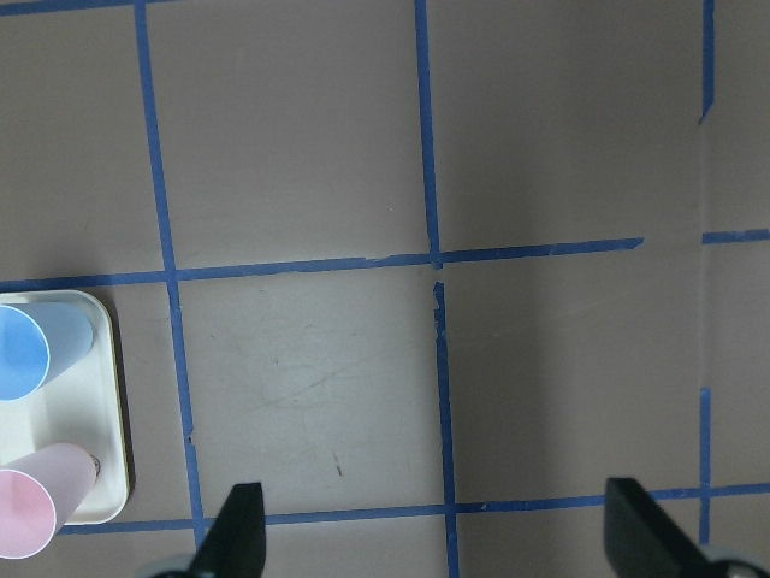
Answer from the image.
Operator: how far r the fingers from the cup at (43,487)
A: 34 inches B: 16 inches C: 24 inches D: 50 inches
Robot: B
